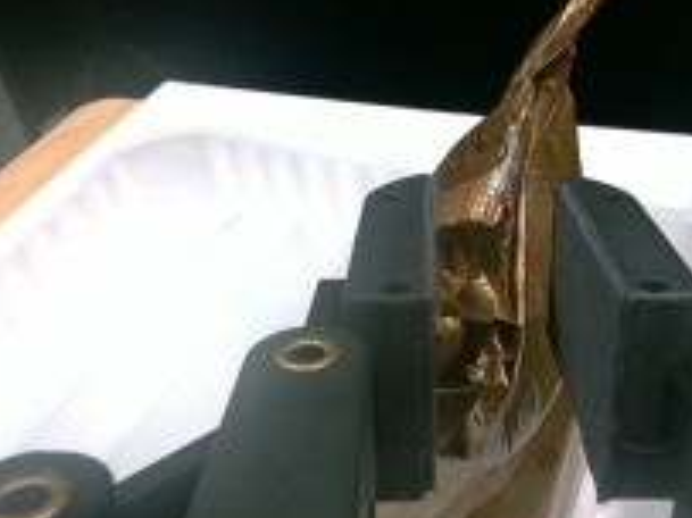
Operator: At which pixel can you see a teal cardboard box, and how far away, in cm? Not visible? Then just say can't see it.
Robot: can't see it
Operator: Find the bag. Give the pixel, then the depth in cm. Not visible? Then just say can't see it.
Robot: <499, 277>, 10.4 centimetres
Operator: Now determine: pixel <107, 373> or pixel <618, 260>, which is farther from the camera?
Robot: pixel <107, 373>
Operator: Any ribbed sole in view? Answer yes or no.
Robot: No.
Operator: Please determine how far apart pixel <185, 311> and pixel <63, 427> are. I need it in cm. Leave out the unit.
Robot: 6.3
